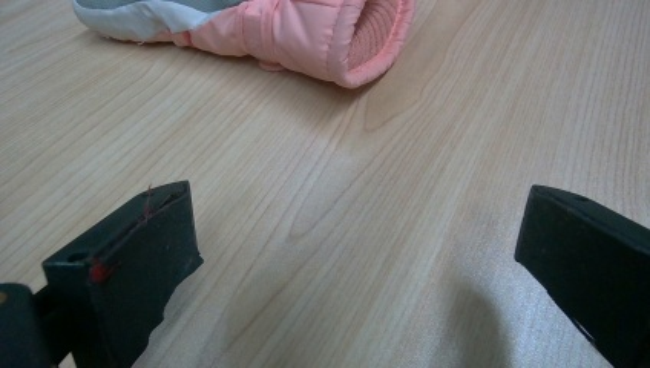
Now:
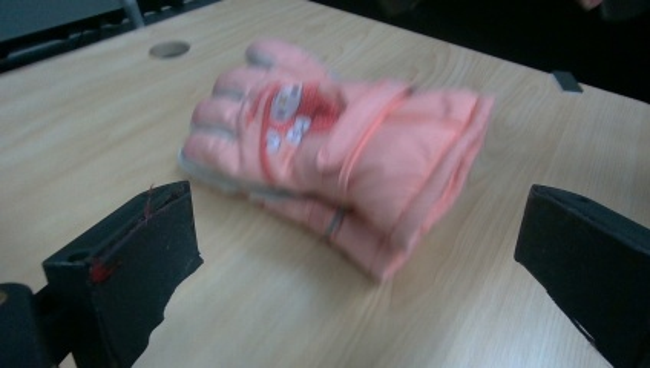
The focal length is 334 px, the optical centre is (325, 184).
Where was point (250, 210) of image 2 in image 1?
[180, 57]
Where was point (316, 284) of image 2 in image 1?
[267, 116]
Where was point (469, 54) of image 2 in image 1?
out of view
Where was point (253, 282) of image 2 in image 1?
[185, 126]
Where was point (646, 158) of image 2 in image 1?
out of view
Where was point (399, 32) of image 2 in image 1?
out of view
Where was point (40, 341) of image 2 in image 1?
on the gripper
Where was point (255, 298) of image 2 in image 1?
[187, 141]
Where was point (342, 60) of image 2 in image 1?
out of view
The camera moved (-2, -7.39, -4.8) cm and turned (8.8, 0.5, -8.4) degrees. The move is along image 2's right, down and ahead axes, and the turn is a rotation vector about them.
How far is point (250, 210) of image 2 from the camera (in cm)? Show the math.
In image 1: (180, 57)
Lens distortion: small
Corrected for the turn = (180, 57) rotated by (-8.8, -0.5, 8.4) degrees = (199, 94)
Parallax in y = 94 - 210 = -116 px
Pixels from centre = 94 - 184 = -90 px
Depth = (focal length * move down - pixels from centre * move ahead) / parallax = (334 * (-7.39) - (-90) * (-4.8)) / (-116) = (-2468.26 - 432) / (-116) = -2900.26 / (-116) = 25.0 cm
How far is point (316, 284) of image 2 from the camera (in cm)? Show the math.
In image 1: (267, 116)
Lens distortion: small
Corrected for the turn = (267, 116) rotated by (-8.8, -0.5, 8.4) degrees = (272, 160)
Parallax in y = 160 - 284 = -124 px
Pixels from centre = 160 - 184 = -24 px
Depth = (focal length * move down - pixels from centre * move ahead) / parallax = (334 * (-7.39) - (-24) * (-4.8)) / (-124) = (-2468.26 - 115.2) / (-124) = -2583.46 / (-124) = 20.8 cm
